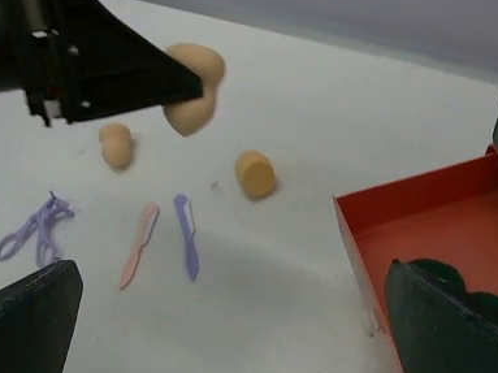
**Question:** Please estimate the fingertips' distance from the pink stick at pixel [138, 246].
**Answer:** 41.5 cm

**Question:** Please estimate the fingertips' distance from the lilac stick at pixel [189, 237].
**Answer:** 39.8 cm

